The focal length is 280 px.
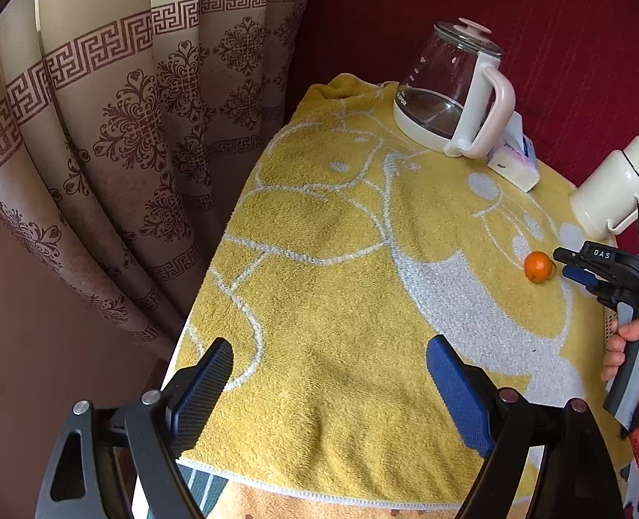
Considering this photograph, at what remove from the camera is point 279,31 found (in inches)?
21.43

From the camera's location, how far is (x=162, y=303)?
0.453m

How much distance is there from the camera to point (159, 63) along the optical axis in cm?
28.1

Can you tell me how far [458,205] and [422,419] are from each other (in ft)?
0.817

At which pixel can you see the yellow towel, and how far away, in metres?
[332,282], 0.240 metres

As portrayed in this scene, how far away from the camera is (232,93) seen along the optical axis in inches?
21.09

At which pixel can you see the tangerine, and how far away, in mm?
(537, 267), 254 mm

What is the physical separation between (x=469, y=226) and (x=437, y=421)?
22.4 cm

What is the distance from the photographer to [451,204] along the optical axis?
30.8 centimetres

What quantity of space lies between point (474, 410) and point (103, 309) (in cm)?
41.0

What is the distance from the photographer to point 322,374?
19.5 cm

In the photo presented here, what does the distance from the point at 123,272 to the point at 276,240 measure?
0.864 ft

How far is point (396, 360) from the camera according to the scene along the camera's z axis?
0.214m

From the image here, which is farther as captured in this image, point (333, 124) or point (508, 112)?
point (333, 124)

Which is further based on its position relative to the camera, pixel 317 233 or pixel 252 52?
pixel 252 52

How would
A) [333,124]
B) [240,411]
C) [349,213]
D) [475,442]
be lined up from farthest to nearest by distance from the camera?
[333,124] → [349,213] → [240,411] → [475,442]

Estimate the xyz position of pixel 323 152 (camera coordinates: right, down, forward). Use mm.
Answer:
(4, -129, 316)

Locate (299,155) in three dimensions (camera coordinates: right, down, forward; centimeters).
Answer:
(-2.3, -11.8, 30.0)

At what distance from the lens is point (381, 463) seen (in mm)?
164
